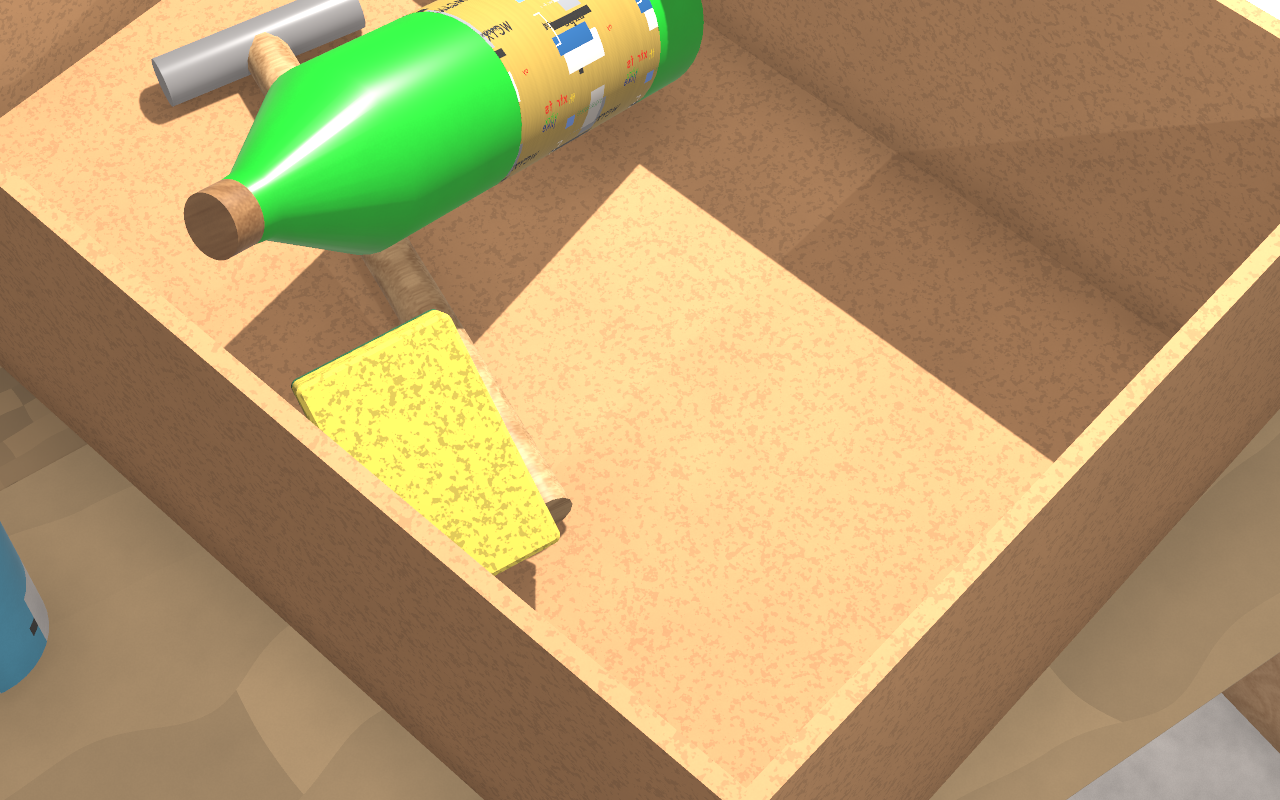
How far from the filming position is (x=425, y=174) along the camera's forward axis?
0.934m

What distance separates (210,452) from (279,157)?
0.128m

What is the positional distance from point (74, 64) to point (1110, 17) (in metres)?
0.548

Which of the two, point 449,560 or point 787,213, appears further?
point 787,213

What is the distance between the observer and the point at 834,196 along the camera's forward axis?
1.102 m

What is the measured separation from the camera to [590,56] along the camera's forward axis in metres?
1.021

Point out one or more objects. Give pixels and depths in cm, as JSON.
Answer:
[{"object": "sponge", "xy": [432, 438], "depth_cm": 93.0}]

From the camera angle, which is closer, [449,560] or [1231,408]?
[449,560]

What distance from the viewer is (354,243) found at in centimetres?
94.1

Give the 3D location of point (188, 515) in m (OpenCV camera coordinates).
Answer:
(-0.203, 0.052, 0.979)

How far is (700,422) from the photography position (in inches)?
40.60

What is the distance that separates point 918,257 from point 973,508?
14.4cm

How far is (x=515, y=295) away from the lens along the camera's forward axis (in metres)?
1.071

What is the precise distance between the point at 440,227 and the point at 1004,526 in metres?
0.429

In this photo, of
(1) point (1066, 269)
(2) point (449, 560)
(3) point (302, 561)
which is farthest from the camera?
(1) point (1066, 269)

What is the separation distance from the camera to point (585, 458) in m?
1.021

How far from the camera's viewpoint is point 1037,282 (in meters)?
1.072

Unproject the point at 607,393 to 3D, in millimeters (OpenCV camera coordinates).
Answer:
(-16, -3, 1040)
